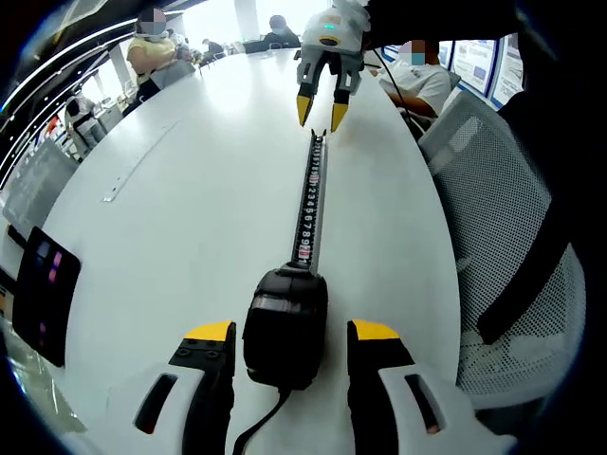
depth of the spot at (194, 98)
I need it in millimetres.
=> 535mm
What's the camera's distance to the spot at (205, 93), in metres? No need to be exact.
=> 0.55m
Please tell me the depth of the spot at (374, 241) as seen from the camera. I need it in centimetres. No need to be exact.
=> 22cm
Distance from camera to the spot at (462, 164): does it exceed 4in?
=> yes
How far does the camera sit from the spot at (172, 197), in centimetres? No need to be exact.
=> 27cm
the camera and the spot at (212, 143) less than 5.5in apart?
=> no
